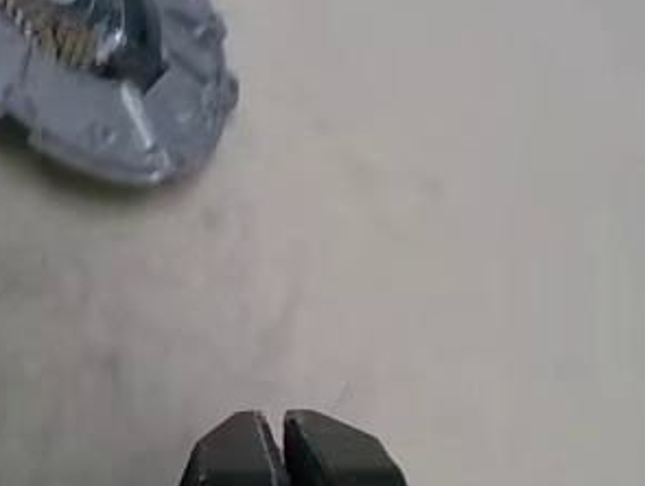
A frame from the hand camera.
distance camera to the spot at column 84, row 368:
12.7 cm
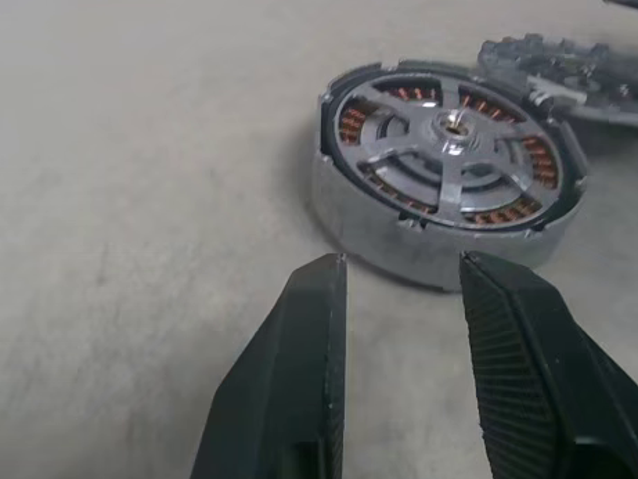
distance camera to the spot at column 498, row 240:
14.4 cm
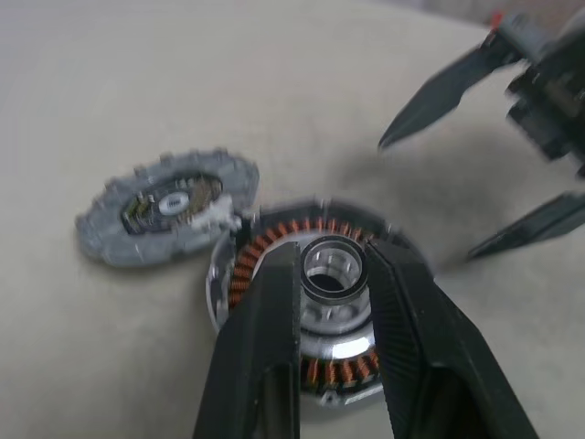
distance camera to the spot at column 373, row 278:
8.6 cm
